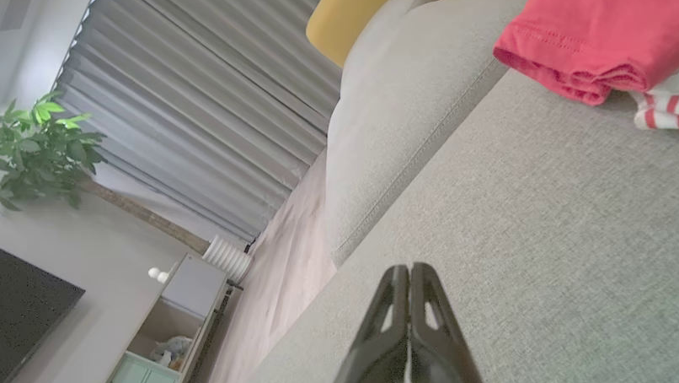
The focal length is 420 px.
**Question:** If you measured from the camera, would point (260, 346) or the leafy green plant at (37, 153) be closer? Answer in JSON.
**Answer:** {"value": "point (260, 346)"}

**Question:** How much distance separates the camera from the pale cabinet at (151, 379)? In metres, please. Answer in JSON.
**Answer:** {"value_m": 2.249}

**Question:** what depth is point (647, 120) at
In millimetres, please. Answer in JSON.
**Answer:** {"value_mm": 166}

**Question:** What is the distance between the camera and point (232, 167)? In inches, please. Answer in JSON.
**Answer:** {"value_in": 159.1}

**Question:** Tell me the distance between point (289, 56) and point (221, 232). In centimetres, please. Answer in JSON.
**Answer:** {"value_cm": 178.0}

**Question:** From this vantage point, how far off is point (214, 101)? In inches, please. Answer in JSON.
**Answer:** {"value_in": 150.4}

